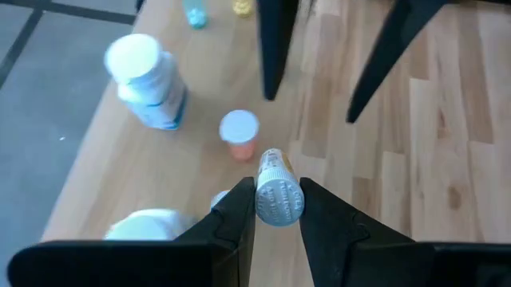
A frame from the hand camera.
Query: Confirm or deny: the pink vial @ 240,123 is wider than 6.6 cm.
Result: no
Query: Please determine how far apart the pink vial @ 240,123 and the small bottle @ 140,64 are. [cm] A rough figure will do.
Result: They're about 8 cm apart.
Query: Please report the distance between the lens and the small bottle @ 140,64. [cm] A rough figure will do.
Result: Its depth is about 18 cm.
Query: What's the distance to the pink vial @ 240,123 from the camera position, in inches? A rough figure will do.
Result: Roughly 8 in from the viewpoint.
